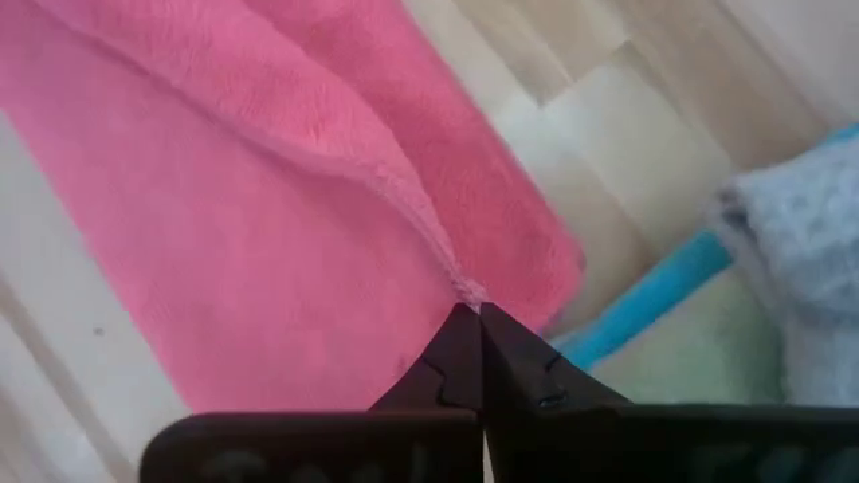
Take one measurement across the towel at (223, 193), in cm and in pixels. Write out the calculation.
True span ≈ 15.6 cm
Opposite edges: (103, 269), (437, 58)
Span in the image = √((437 − 103)² + (269 − 58)²) = 395 px
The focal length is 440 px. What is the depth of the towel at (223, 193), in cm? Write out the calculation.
Distance from the camera = focal length × true span ÷ span in the image = 440 × 15.6 ÷ 395 = 17.4 cm
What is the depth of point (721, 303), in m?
0.115
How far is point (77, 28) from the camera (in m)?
0.167
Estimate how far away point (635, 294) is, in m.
0.145
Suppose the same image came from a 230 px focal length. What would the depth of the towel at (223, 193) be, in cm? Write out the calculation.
Distance from the camera = focal length × true span ÷ span in the image = 230 × 15.6 ÷ 395 = 9.1 cm
